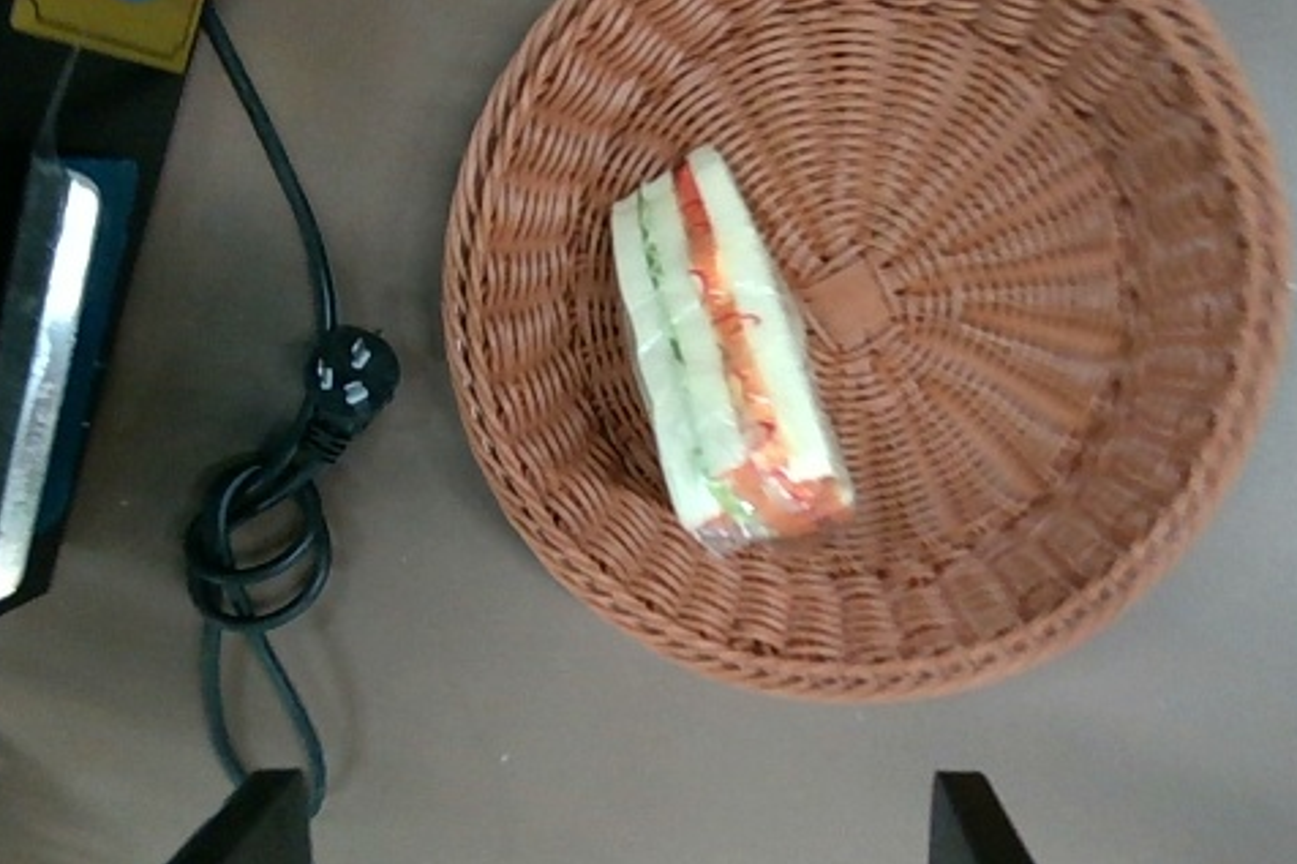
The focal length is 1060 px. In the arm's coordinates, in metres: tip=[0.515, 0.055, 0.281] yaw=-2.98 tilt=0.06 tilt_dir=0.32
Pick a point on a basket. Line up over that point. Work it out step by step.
Basket: at (987, 132)
Spot straight below the gripper: (695, 533)
Error right in the picture ~ 0.104 m
Error up in the picture ~ 0.126 m
Picture right, in the arm's axes = (cos(yaw), sin(yaw)) = (cos(-2.98), sin(-2.98)) = (-0.987, -0.161)
Picture up, in the arm's axes = (-sin(yaw), cos(yaw)) = (0.161, -0.987)
Move = error right * picture right + error up * picture up = 0.104 * (-0.987, -0.161) + 0.126 * (0.161, -0.987) = (-0.082, -0.141) m
Goal = tip + move = (0.515, 0.055) + (-0.082, -0.141) = (0.433, -0.086) m
Length of the move = sqrt((-0.082)**2 + (-0.141)**2) = 0.163 m
Already lined up (within 0.02 m)? 0.163 >= 0.02, so no
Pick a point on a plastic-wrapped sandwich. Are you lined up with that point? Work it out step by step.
Plastic-wrapped sandwich: at (745, 440)
Spot straight below the gripper: (695, 533)
Error right in the picture ~ 0.016 m
Error up in the picture ~ 0.027 m
Picture right, in the arm's axes = (cos(yaw), sin(yaw)) = (cos(-2.98), sin(-2.98)) = (-0.987, -0.161)
Picture up, in the arm's axes = (-sin(yaw), cos(yaw)) = (0.161, -0.987)
Move = error right * picture right + error up * picture up = 0.016 * (-0.987, -0.161) + 0.027 * (0.161, -0.987) = (-0.011, -0.029) m
Goal = tip + move = (0.515, 0.055) + (-0.011, -0.029) = (0.504, 0.026) m
Length of the move = sqrt((-0.011)**2 + (-0.029)**2) = 0.031 m
Lined up (within 0.02 m)? 0.031 >= 0.02, so no
